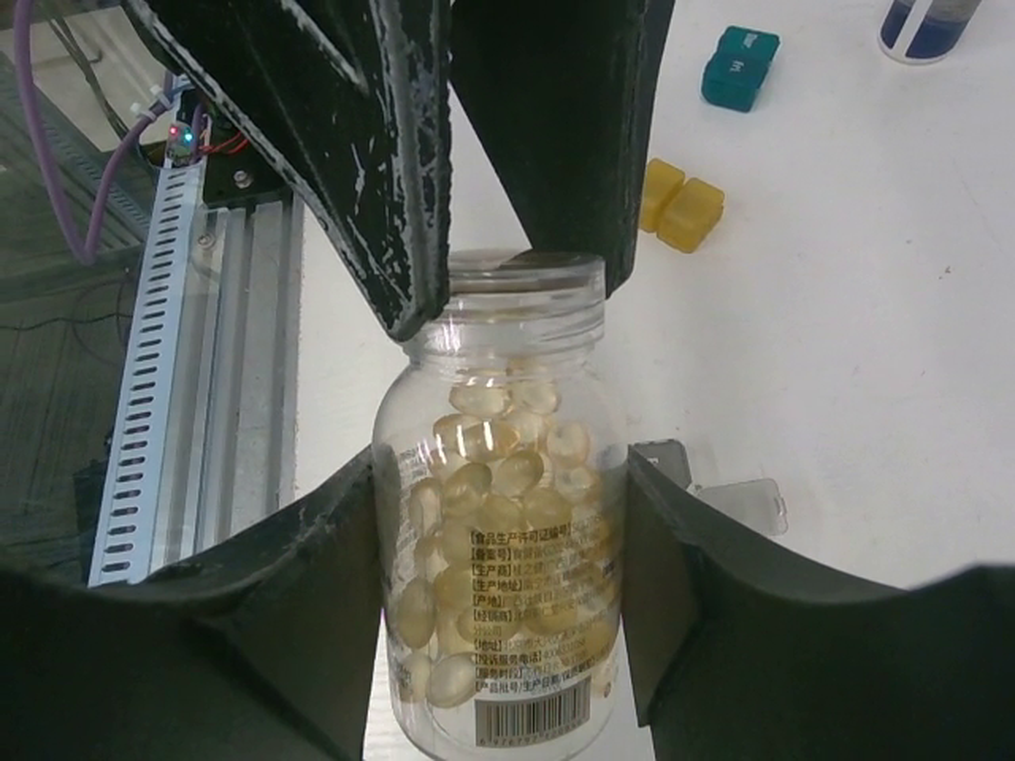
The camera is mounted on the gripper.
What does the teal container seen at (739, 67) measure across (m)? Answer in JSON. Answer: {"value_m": 0.040}
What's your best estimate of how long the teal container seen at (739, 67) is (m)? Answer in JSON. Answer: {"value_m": 0.059}
